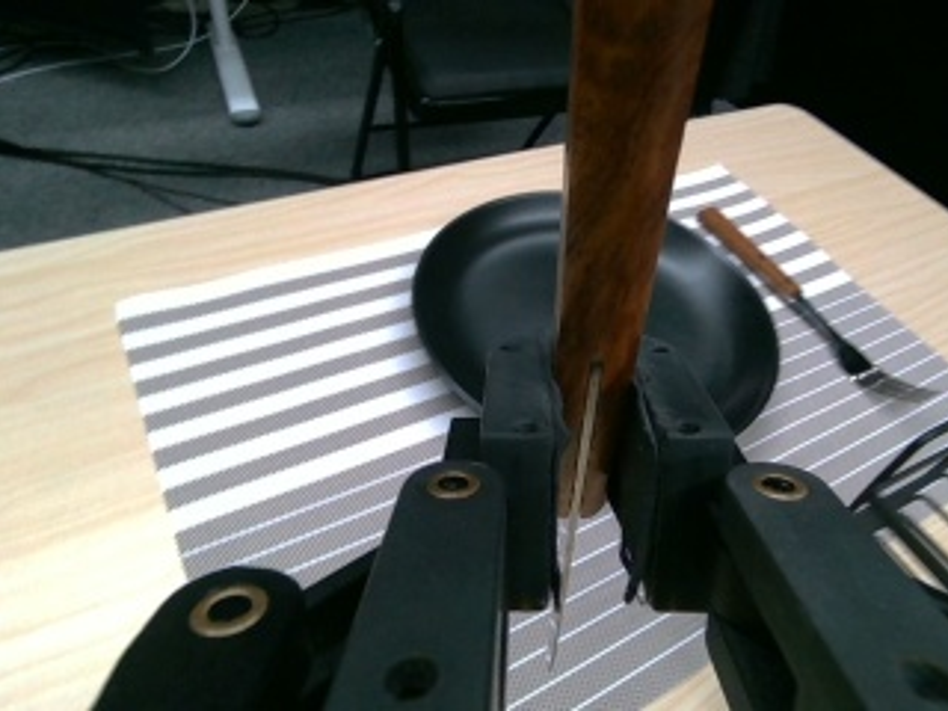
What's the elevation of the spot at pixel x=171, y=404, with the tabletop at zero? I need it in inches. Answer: 0
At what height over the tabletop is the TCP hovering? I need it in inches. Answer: 7
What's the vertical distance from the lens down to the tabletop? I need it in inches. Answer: 11
